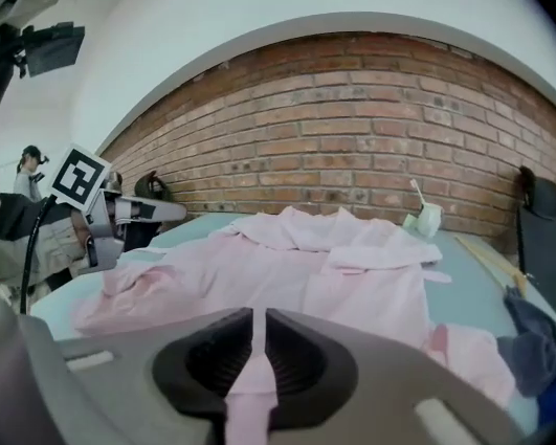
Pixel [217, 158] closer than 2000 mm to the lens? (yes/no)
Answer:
yes
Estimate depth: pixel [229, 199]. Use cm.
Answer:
71.0 cm
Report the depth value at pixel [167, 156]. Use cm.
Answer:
76.0 cm
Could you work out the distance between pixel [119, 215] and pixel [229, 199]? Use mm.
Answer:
580 mm
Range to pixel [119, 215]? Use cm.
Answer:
13.9 cm
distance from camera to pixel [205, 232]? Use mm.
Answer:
493 mm
